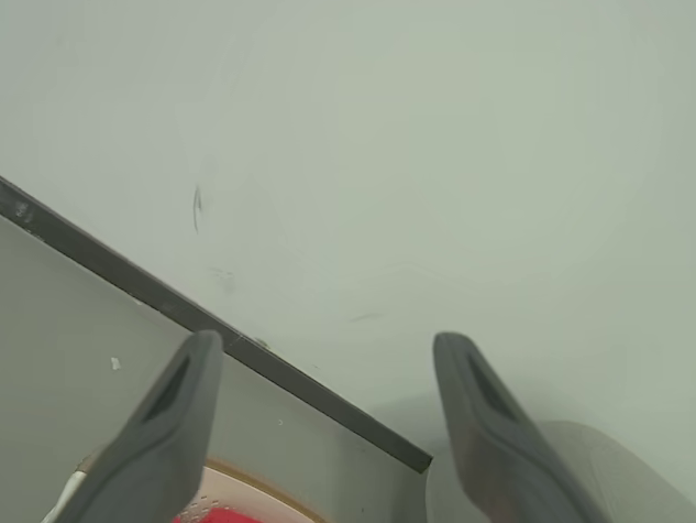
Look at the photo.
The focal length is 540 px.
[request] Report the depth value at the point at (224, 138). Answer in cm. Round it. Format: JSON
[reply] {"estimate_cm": 57}
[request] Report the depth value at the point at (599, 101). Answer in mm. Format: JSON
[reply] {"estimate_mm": 531}
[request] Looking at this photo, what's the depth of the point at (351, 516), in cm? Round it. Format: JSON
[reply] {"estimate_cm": 73}
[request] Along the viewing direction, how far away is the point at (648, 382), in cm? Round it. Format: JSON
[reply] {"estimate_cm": 76}
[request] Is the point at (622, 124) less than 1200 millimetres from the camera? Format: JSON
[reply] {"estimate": true}
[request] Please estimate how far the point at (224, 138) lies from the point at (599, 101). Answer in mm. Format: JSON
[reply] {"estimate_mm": 381}
